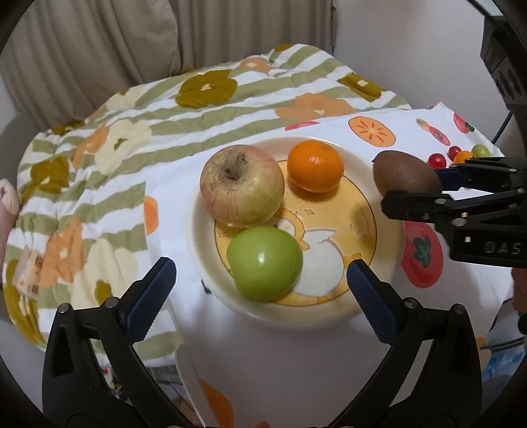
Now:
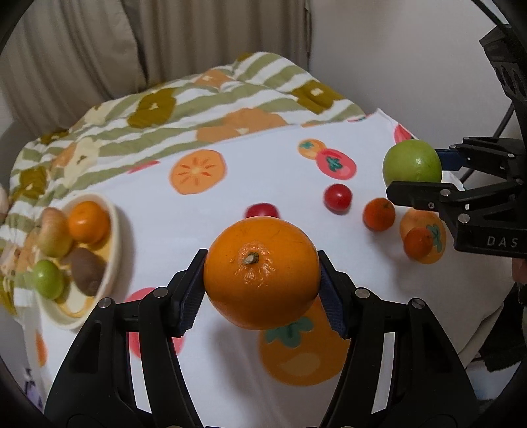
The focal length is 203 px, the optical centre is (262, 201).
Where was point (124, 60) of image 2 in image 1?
[160, 41]
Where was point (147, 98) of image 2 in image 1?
[193, 80]
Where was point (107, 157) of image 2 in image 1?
[163, 136]
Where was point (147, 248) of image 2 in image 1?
hidden
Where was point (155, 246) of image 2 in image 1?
hidden
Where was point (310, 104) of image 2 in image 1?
[360, 93]
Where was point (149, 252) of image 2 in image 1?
hidden
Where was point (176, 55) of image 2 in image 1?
[211, 42]
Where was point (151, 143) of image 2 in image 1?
[219, 120]
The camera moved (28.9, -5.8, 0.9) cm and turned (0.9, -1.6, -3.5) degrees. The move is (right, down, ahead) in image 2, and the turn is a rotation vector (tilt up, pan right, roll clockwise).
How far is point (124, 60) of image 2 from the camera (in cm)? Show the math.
In image 1: (160, 41)
Lens distortion: too large to triangulate
Estimated depth ≈ 66.4 cm
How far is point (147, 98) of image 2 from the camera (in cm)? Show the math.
In image 1: (193, 80)
Lens distortion: too large to triangulate
Estimated depth ≈ 74.7 cm
